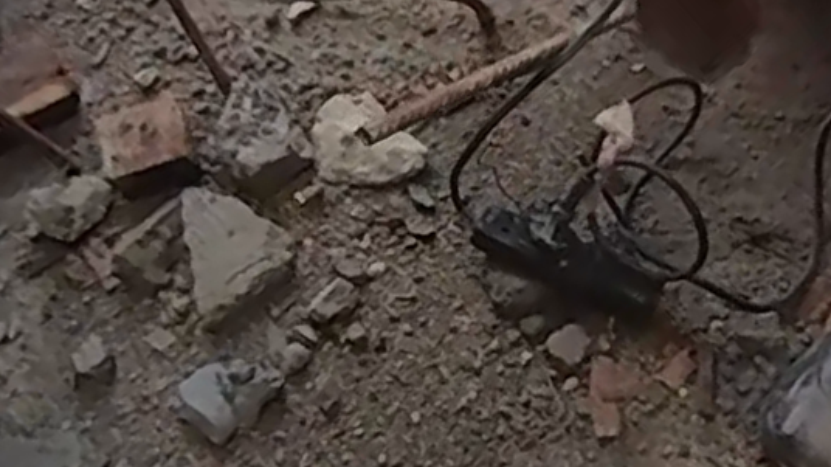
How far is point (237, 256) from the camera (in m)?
0.76
